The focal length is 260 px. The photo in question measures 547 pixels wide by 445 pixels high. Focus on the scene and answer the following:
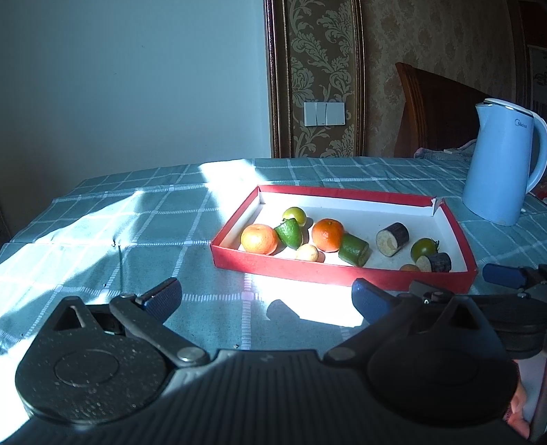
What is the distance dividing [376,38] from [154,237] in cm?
116.1

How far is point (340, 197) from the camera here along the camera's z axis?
0.416m

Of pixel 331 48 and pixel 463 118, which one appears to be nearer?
pixel 331 48

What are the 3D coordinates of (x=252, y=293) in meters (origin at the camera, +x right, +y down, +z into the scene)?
(-0.022, 0.076, 0.270)

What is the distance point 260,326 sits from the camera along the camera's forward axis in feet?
0.760

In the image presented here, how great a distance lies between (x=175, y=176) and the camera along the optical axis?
60.7cm

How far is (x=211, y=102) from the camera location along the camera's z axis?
2.651 feet

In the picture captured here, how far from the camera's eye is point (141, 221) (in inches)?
16.30

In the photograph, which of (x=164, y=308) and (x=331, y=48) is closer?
(x=164, y=308)

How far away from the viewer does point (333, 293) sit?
266mm

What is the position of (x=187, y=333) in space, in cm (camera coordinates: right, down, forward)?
(-8.2, 10.7, 22.2)

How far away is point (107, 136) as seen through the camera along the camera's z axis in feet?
2.462

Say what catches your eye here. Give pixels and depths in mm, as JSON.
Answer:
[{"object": "cut avocado", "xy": [289, 232], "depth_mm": 321}, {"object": "teal cloth", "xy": [135, 233], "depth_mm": 380}, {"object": "small yellow fruit", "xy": [307, 252], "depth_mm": 295}, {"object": "shallow red tray", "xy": [329, 271], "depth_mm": 261}]

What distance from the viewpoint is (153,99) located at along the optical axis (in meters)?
0.745

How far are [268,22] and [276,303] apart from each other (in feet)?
2.792

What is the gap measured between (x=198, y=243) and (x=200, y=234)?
0.074ft

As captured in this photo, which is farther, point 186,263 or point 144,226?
point 144,226

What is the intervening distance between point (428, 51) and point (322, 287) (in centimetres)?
142.4
